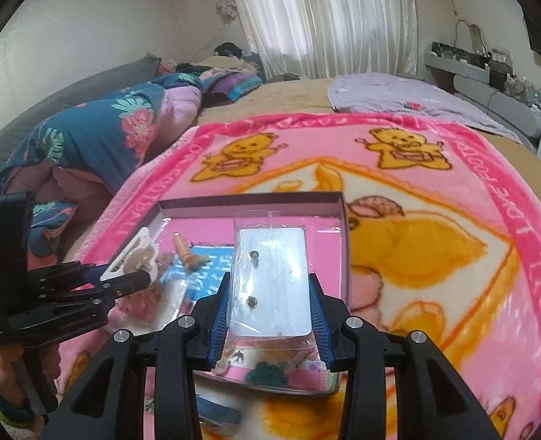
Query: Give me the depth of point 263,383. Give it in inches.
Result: ~5.9 inches
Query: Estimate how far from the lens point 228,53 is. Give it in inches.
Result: ~79.3 inches
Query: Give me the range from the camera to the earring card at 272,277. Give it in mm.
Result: ~108 millimeters
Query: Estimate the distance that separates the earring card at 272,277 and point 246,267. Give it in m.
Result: ~0.015 meters
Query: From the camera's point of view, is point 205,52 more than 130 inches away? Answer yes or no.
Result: no
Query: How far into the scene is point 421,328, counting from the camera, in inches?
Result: ~6.0 inches
